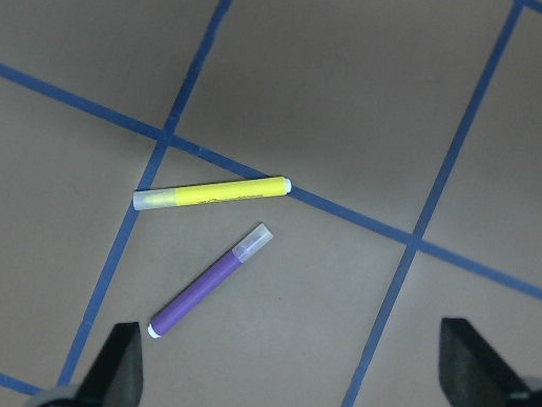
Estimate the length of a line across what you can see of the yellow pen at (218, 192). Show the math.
Real size ≈ 12.8 cm
Opposite edges: (132, 201), (290, 185)
Size in the image = sqrt((290 - 132)^2 + (201 - 185)^2) = 159 px
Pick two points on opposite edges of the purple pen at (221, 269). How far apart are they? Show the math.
Real size ≈ 12.6 cm
Opposite edges: (149, 334), (267, 228)
Size in the image = sqrt((267 - 149)^2 + (334 - 228)^2) = 159 px
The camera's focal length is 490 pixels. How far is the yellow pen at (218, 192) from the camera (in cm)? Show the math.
Depth = focal length * real size / size in the image = 490 * 12.8 / 159 = 39.4 cm
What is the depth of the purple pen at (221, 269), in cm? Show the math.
Depth = focal length * real size / size in the image = 490 * 12.6 / 159 = 38.8 cm
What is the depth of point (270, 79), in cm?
40.2
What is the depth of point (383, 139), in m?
0.410
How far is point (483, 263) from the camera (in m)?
0.417
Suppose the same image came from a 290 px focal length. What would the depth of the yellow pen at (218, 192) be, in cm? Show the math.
Depth = focal length * real size / size in the image = 290 * 12.8 / 159 = 23.3 cm
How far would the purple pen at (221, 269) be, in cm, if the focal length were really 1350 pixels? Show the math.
Depth = focal length * real size / size in the image = 1350 * 12.6 / 159 = 107.0 cm
